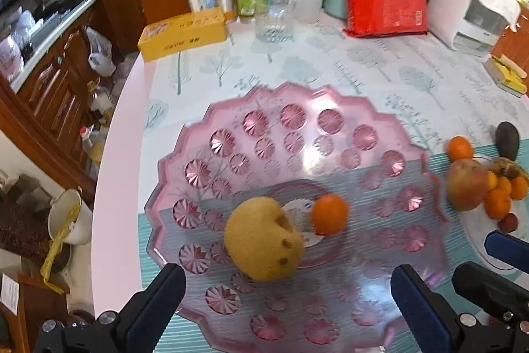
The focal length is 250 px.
If a sensor reports each object's distance from the lens in meters, which reading would be lower, the small orange at pixel column 330, row 214 or the red package?
(1) the red package
(2) the small orange
=> (2) the small orange
If depth keying removed only the more distant of the red package and the yellow pear, would the yellow pear stay in the picture?
(1) yes
(2) no
=> (1) yes
If the yellow box at pixel column 183, row 32 were slid straight up to the top edge of the photo, would it still be in the right half?
(1) no
(2) yes
=> (1) no
A mislabeled point sits on the red package although it was supposed to mark the yellow pear. Is the mistake an offset to the right or left?
(1) left
(2) right
=> (2) right
If the arm must approach the red package from the side without crossing over the yellow pear in the image, should it come from the left or right?
(1) left
(2) right
=> (2) right
